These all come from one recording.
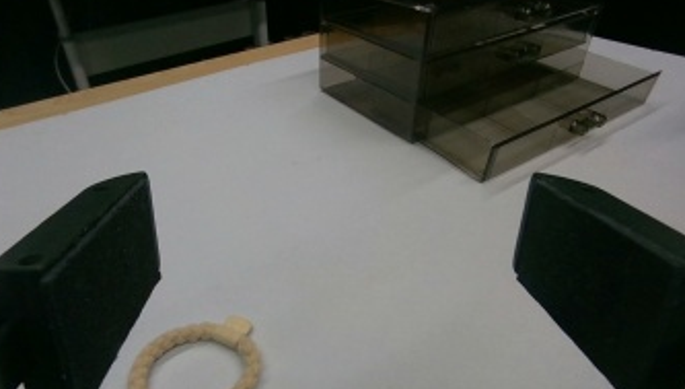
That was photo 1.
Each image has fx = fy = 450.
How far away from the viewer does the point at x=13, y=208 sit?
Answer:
approximately 11.9 inches
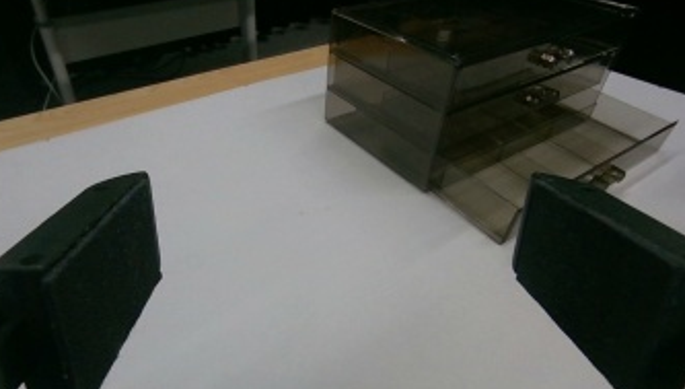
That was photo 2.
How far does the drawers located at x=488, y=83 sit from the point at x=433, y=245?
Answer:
approximately 4.8 inches
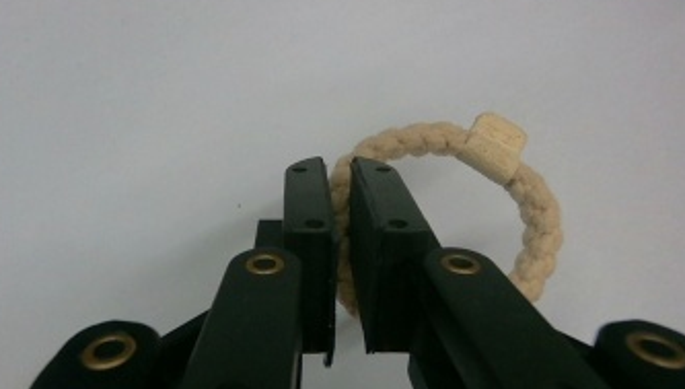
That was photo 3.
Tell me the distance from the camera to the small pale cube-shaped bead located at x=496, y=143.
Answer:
approximately 4.2 inches
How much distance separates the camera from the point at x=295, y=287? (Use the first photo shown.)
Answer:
approximately 9.8 inches
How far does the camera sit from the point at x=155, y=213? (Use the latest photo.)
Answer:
approximately 6.4 inches
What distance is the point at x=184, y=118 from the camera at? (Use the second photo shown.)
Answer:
approximately 16.7 inches
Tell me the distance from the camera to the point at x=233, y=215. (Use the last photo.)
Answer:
approximately 6.5 inches
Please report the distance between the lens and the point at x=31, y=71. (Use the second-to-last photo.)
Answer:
approximately 62.7 inches
